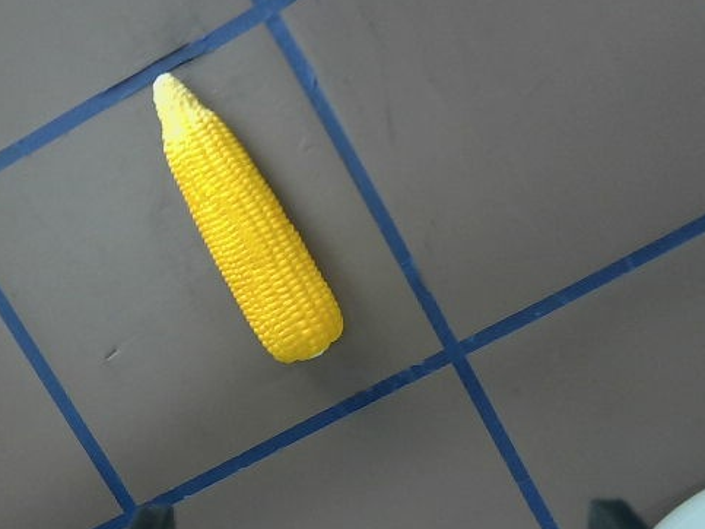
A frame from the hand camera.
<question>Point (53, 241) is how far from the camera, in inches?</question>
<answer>16.4 in.</answer>
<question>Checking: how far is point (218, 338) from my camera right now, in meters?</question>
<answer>0.427 m.</answer>
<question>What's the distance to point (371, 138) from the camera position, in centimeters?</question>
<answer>41.3 cm.</answer>
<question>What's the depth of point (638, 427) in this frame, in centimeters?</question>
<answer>43.9 cm.</answer>
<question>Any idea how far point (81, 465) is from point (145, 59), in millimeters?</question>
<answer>263 mm.</answer>
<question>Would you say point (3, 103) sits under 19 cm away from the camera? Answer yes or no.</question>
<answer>No.</answer>
